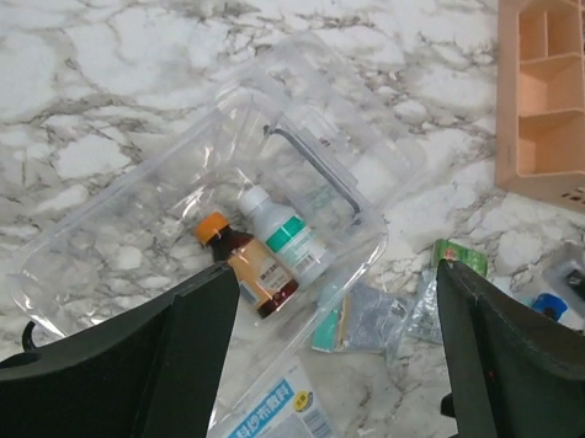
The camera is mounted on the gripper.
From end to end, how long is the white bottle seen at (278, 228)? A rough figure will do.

100 millimetres

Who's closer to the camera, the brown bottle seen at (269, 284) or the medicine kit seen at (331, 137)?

The brown bottle

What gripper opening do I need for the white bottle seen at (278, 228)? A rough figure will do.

37 millimetres

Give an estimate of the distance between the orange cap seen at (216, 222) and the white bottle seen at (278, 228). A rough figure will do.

54 millimetres

